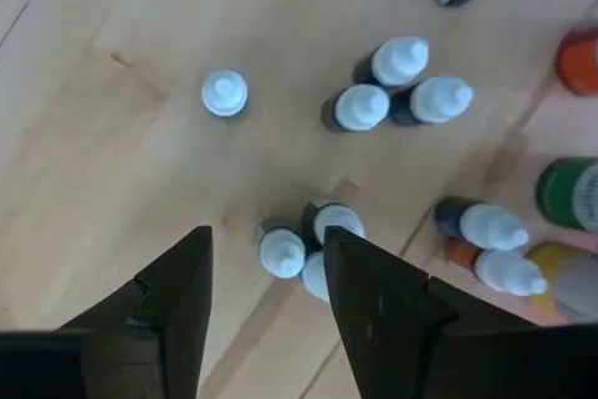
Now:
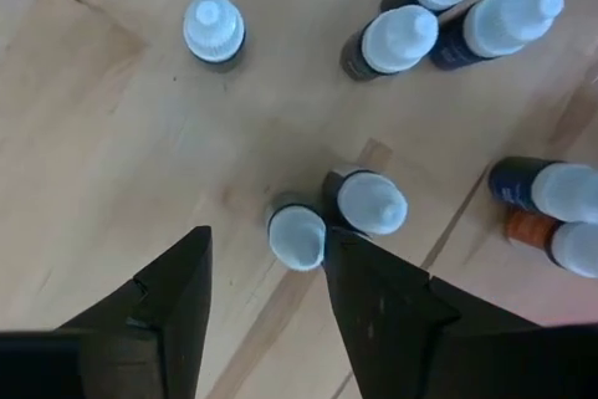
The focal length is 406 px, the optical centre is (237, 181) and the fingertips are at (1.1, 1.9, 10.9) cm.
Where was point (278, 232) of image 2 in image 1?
[267, 248]
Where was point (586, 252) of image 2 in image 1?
[497, 273]
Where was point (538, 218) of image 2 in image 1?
[466, 245]
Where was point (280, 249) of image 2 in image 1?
[268, 262]
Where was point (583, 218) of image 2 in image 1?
[495, 246]
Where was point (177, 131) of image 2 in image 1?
[188, 164]
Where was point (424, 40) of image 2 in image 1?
[378, 112]
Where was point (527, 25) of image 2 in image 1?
[450, 106]
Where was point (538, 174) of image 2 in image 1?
[465, 211]
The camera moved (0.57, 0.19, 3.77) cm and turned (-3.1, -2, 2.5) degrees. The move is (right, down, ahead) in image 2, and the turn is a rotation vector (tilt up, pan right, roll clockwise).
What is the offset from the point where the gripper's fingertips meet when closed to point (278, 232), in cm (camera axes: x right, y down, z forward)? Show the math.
Same point in image 1: (267, 248)
Lens distortion: small
Corrected for the turn = (267, 248) rotated by (3.1, 2, -2.5) degrees = (283, 224)
Disparity in y = 224 - 232 = -8 px, too small to triangulate
Depth ≈ 11.7 cm
Right of the camera = (x - centre x) * depth / focal length = (278 - 237) * 11.7 / 406 = 1.2 cm
Down from the camera = (y - centre y) * depth / focal length = (232 - 181) * 11.7 / 406 = 1.5 cm
Offset = (right, down, depth) - fingertips = (1.2, 1.5, 11.7) - (1.1, 1.9, 10.9) = (0.1, -0.4, 0.8) cm
If I closed now, would that point be between the fingertips? maybe
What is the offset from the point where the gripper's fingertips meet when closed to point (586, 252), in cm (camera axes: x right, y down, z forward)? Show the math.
Same point in image 1: (497, 273)
Lens distortion: small
Corrected for the turn = (497, 273) rotated by (3.1, 2, -2.5) degrees = (518, 240)
Disparity in x = 518 - 586 = -68 px
Pixels from centre = 518 - 237 = 281 px
Depth = (focal length * move right - pixels from centre * move ahead) / disparity = (406 * 0.57 - 281 * 3.77) / (-68) = (231.42 - 1059.37) / (-68) = -827.95 / (-68) = 12.2 cm
Right of the camera = (x - centre x) * depth / focal length = (586 - 237) * 12.2 / 406 = 10.5 cm
Down from the camera = (y - centre y) * depth / focal length = (252 - 181) * 12.2 / 406 = 2.1 cm
Offset = (right, down, depth) - fingertips = (10.5, 2.1, 12.2) - (1.1, 1.9, 10.9) = (9.4, 0.2, 1.3) cm
If I closed now, would that point be between the fingertips? no
